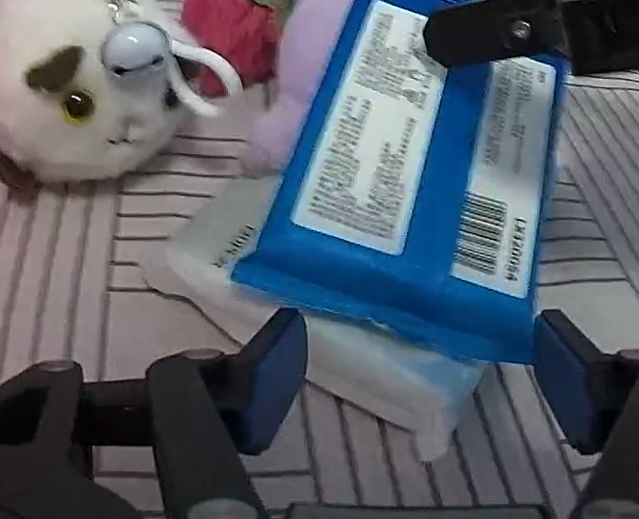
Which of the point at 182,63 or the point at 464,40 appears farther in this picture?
the point at 182,63

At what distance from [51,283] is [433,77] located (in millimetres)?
130

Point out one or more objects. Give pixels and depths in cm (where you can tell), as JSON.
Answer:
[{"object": "blue wipes pack", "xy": [411, 163], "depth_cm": 18.0}, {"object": "white pack", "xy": [322, 333]}, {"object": "bell", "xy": [133, 49], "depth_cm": 17.2}]

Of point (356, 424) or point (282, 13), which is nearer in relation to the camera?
point (356, 424)

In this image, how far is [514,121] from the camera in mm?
193

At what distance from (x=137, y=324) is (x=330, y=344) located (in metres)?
0.06

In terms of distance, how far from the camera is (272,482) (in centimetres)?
15.7

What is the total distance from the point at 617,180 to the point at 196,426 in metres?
0.23

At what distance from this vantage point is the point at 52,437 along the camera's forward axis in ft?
0.25

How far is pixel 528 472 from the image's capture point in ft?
0.54

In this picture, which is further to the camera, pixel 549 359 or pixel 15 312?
pixel 15 312

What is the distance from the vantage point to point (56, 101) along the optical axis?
178 mm

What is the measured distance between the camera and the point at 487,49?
158mm

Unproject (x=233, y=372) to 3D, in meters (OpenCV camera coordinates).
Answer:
(-0.015, 0.019, 0.113)

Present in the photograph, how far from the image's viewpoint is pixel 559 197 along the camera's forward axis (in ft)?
0.81

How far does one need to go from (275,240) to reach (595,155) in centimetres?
17.4

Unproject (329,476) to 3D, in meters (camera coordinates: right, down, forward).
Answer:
(0.001, 0.054, 0.159)

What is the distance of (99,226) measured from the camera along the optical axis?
205mm
